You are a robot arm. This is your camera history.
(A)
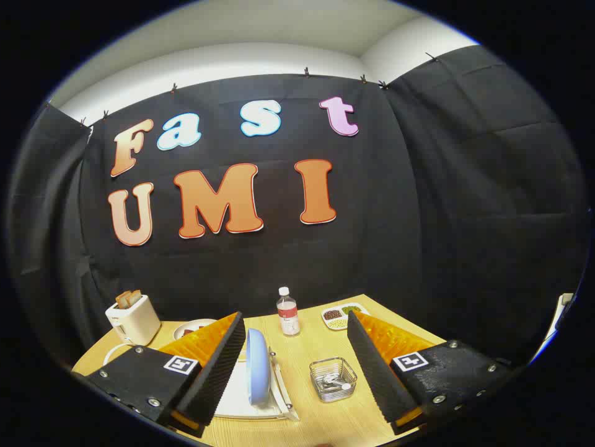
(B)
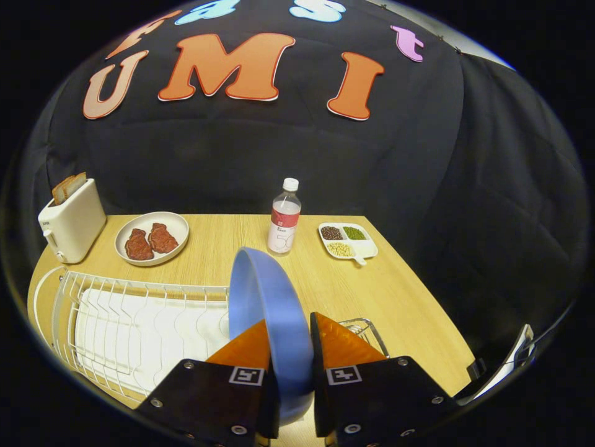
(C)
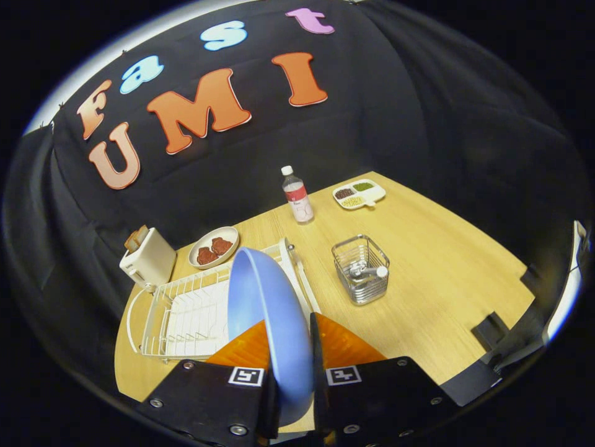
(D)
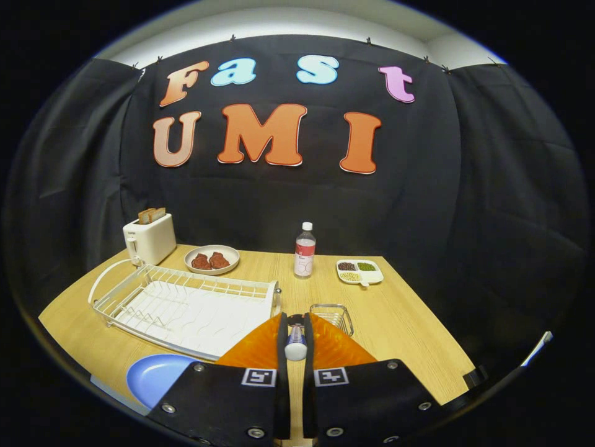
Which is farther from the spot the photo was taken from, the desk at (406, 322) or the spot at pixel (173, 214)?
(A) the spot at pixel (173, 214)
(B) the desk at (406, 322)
(A) the spot at pixel (173, 214)
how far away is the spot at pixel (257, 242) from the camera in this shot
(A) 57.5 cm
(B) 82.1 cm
(B) 82.1 cm
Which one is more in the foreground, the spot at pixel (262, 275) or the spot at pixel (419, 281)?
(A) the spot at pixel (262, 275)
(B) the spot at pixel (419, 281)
(A) the spot at pixel (262, 275)
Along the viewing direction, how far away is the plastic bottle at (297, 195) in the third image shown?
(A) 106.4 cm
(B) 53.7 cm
(B) 53.7 cm
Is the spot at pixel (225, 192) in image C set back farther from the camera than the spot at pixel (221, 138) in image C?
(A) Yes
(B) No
(A) Yes
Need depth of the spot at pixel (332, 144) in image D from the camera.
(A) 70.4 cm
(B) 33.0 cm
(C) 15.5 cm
(A) 70.4 cm
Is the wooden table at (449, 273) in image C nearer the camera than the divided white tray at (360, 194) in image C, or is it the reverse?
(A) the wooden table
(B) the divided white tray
(A) the wooden table
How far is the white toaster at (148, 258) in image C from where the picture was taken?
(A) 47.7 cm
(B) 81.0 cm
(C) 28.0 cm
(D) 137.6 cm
(A) 47.7 cm
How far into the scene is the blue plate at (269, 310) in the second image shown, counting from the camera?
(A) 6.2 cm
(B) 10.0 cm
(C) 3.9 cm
(B) 10.0 cm
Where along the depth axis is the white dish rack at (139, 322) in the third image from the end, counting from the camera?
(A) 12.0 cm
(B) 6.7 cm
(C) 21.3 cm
(C) 21.3 cm
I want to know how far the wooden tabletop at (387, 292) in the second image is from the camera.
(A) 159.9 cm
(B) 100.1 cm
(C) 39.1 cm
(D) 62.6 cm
(C) 39.1 cm
